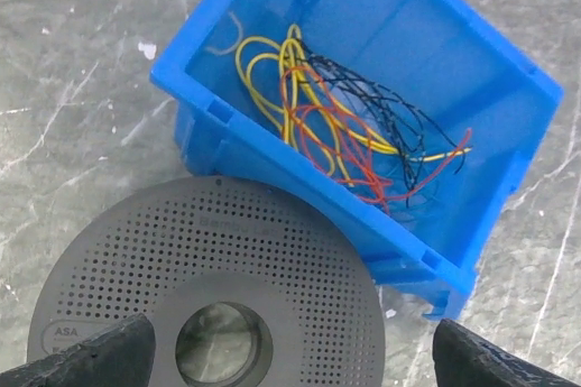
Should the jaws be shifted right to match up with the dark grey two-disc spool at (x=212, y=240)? No.
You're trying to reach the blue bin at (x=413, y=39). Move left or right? I'd say right.
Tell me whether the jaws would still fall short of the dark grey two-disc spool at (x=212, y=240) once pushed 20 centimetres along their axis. No.
